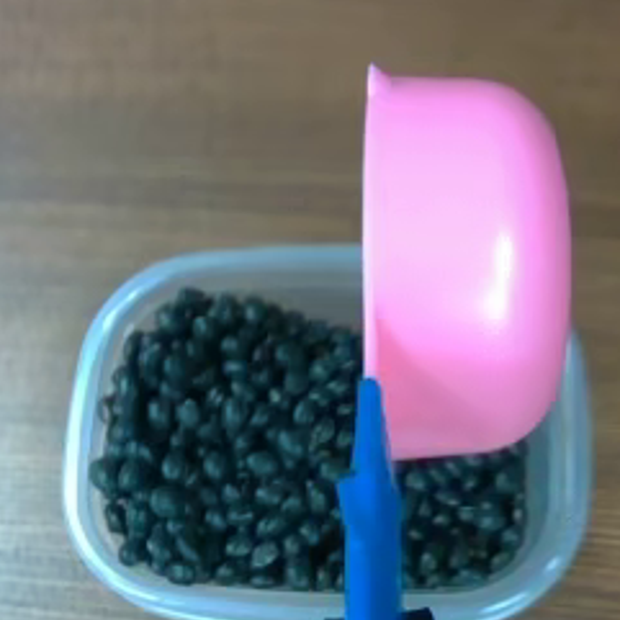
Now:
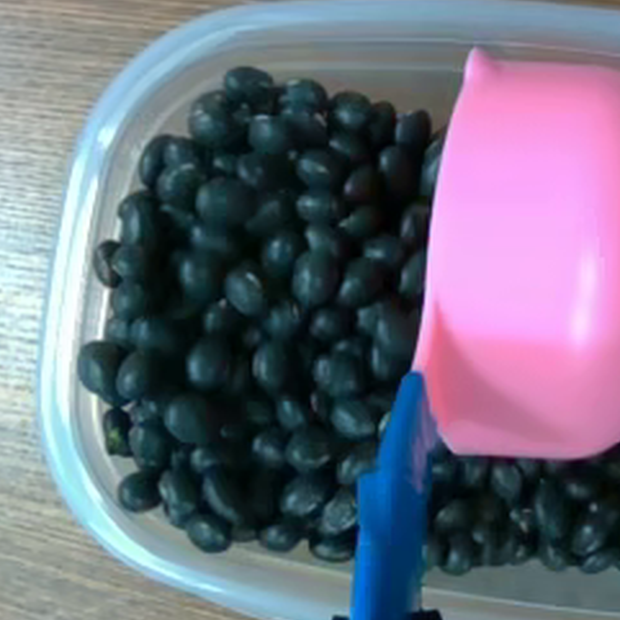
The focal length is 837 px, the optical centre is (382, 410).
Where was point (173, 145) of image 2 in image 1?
[145, 336]
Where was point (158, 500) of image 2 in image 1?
[145, 555]
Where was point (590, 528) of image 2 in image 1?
[428, 556]
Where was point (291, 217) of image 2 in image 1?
[221, 377]
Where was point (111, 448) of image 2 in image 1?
[112, 528]
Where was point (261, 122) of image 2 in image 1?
[199, 320]
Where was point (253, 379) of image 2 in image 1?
[204, 475]
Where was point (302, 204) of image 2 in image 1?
[227, 368]
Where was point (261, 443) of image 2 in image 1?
[210, 516]
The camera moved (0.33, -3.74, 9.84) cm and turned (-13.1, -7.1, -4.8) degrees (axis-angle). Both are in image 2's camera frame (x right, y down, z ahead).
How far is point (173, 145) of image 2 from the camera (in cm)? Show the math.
In image 1: (145, 336)
Lens distortion: small
With the camera's turn undone = (145, 336) rotated by (13.1, 7.1, 4.8) degrees = (260, 124)
Disparity in x = 260 - 173 = 87 px
Pixels from centre = 260 - 382 = -122 px
Depth = (focal length * move right - pixels from centre * move ahead) / disparity = (837 * 0.33 - (-122) * 9.84) / 87 = (276.21 - (-1200.48)) / 87 = 1476.69 / 87 = 17.0 cm
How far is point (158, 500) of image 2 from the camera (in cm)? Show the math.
In image 1: (145, 555)
Lens distortion: small
With the camera's turn undone = (145, 555) rotated by (13.1, 7.1, 4.8) degrees = (253, 346)
Disparity in y = 346 - 500 = -154 px
Pixels from centre = 346 - 410 = -64 px
Depth = (focal length * move down - pixels from centre * move ahead) / disparity = (837 * (-3.74) - (-64) * 9.84) / (-154) = (-3130.38 - (-629.76)) / (-154) = -2500.62 / (-154) = 16.2 cm
